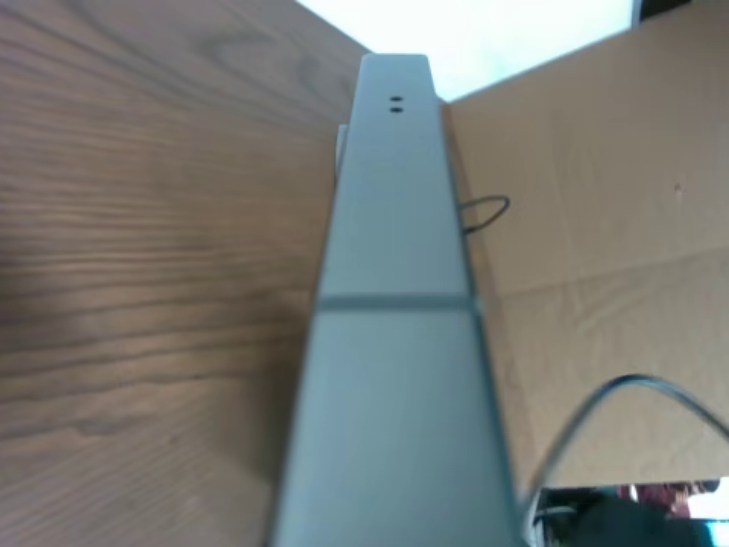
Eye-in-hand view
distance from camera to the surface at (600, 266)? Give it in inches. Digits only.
34.6
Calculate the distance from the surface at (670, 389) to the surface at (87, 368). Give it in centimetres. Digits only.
91.5
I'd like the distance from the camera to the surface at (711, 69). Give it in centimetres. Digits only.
76.1
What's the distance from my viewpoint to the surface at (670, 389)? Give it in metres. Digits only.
0.838
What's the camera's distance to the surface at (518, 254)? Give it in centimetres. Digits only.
95.1
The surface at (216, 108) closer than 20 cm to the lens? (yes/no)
No
